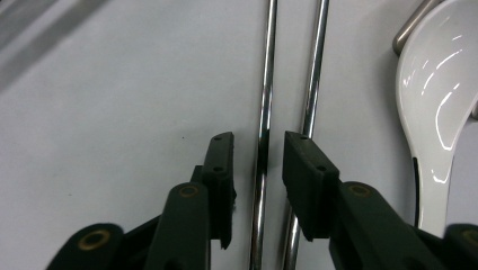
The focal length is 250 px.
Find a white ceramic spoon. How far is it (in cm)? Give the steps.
Pixel: (436, 73)
Endpoints: (400, 118), (467, 118)
Span in the image = 467 - 400 = 67 px
True span ~ 3.1 cm
Distance from the camera = focal length * true span / span in the image = 250 * 3.1 / 67 = 11.6 cm
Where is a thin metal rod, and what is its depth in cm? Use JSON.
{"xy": [264, 125], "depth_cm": 11.5}
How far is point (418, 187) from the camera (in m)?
0.112
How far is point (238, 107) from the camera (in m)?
0.114
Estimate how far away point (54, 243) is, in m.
0.114
